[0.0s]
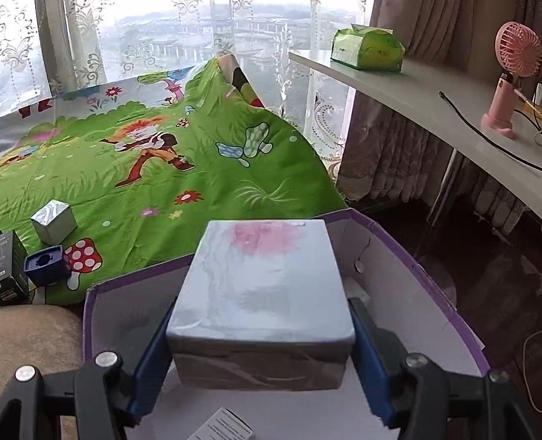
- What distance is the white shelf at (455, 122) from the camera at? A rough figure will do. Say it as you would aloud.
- fourteen inches
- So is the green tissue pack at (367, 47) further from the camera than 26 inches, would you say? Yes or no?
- no
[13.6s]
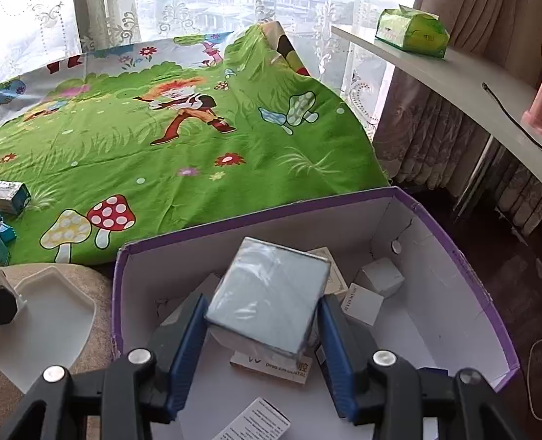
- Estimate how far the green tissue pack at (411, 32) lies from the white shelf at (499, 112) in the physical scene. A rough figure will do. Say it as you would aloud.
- ten inches
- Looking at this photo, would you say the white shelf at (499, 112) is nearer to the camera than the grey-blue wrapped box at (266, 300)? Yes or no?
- no
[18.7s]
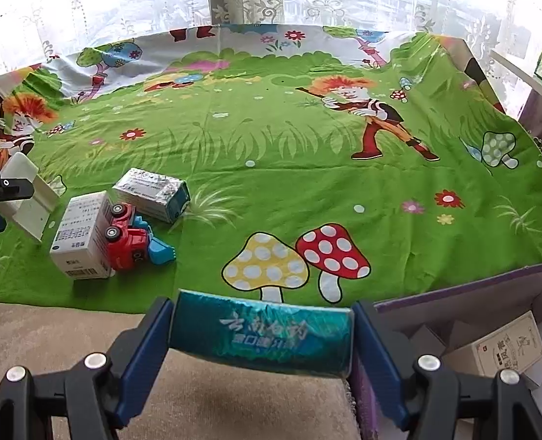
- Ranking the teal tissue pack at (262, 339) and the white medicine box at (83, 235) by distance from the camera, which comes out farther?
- the white medicine box
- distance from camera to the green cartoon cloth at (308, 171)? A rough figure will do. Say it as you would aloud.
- twelve inches
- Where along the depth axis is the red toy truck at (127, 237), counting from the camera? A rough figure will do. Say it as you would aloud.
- nine inches
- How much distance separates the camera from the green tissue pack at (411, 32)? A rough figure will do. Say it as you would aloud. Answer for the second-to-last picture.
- eighteen inches
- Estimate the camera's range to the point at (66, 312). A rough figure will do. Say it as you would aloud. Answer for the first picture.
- nine inches
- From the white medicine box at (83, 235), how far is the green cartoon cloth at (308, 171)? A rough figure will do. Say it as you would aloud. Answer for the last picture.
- nine inches
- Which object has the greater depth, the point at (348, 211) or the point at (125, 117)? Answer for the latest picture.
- the point at (125, 117)
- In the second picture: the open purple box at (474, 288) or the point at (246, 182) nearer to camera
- the open purple box at (474, 288)
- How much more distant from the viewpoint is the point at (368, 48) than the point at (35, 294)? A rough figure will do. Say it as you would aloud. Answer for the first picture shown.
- ten inches
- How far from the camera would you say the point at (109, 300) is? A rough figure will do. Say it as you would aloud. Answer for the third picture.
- eight inches
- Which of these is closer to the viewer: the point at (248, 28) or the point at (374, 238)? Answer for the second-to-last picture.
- the point at (374, 238)
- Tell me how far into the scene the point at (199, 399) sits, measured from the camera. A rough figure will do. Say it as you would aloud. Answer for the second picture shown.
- ten inches
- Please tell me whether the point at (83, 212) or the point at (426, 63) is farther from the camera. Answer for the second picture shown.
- the point at (426, 63)
